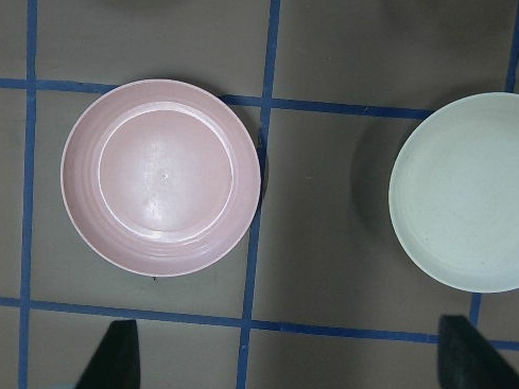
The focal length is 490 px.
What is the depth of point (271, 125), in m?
0.509
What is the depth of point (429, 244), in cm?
50.9
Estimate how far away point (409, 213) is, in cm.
50.5
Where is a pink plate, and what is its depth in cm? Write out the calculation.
Pixel: (160, 176)
Endpoints: (61, 178), (260, 178)
Size in pixels = 260 - 61 = 199 px
Physical size ≈ 20.4 cm
Depth = focal length * physical size / size in pixels = 490 * 20.4 / 199 = 50.2 cm
